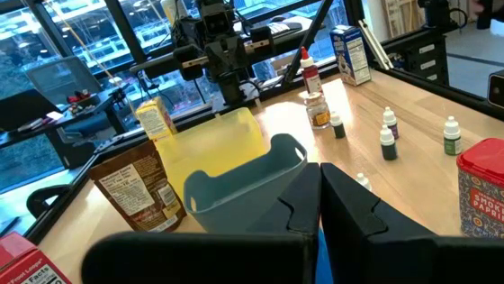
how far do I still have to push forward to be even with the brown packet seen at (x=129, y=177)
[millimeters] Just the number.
220
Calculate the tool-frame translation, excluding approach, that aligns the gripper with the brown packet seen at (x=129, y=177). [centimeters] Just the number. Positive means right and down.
-21, 13
